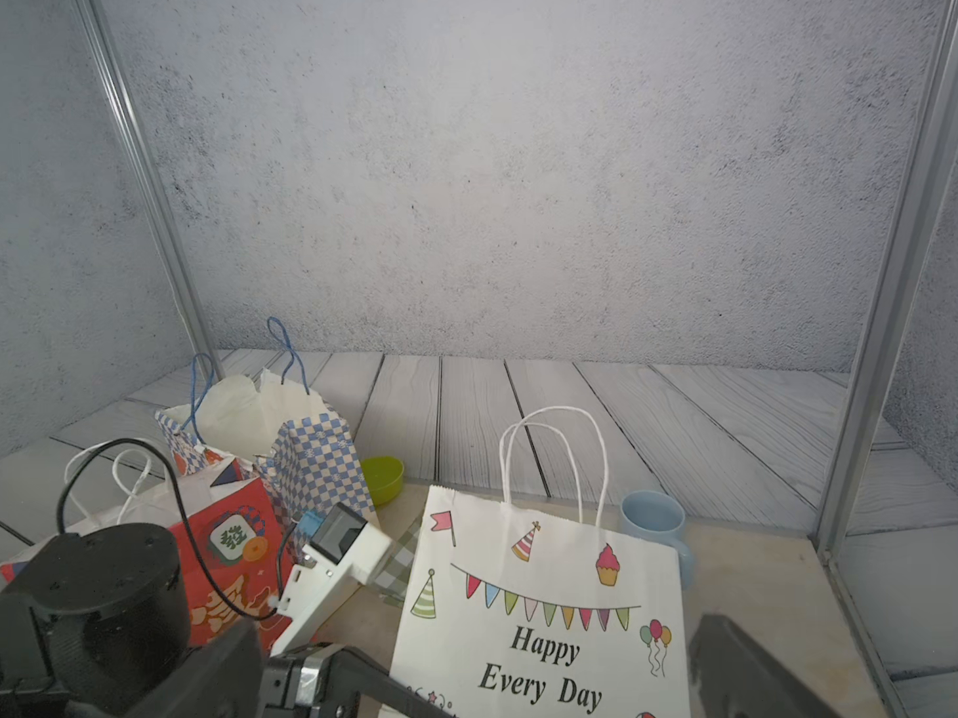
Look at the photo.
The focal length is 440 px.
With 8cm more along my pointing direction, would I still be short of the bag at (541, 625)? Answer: yes
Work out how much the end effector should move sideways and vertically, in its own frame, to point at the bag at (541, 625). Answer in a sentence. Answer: In the gripper's own frame, pointing the fingers straight at the bag at (541, 625) calls for a shift of 3.4cm to the right and 16.5cm down.
